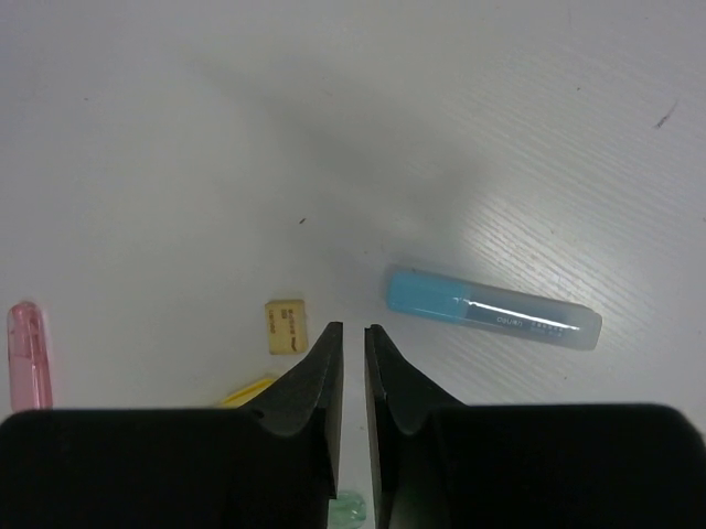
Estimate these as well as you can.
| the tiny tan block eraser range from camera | 265mm. |
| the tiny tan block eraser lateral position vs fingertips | Left: 43mm. |
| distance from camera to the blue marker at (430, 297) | 243mm. |
